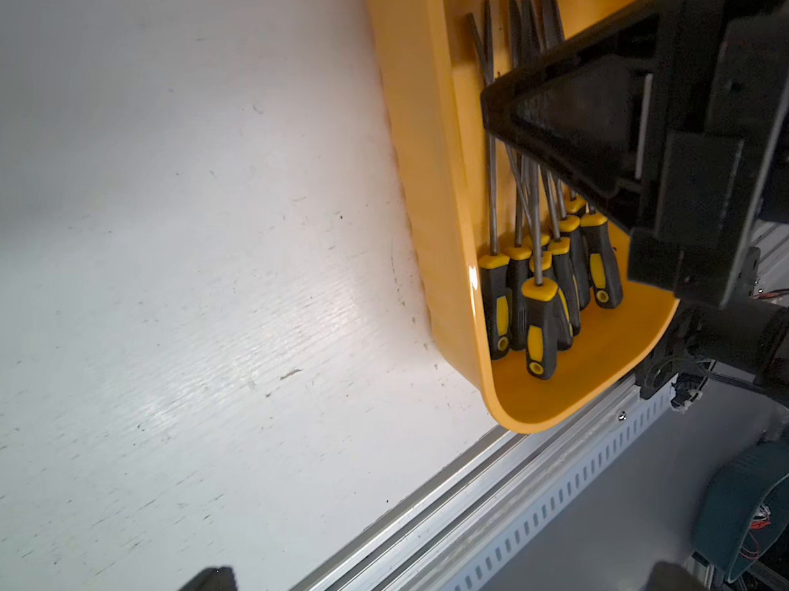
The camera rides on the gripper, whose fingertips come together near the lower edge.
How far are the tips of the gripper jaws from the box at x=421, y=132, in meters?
Distance from the claw tips to the box at x=421, y=132 is estimated at 0.144m.

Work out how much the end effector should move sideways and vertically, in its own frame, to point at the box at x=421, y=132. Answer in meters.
To line the gripper up with the box at x=421, y=132 in its own frame, it should move 0.009m left and 0.081m up.

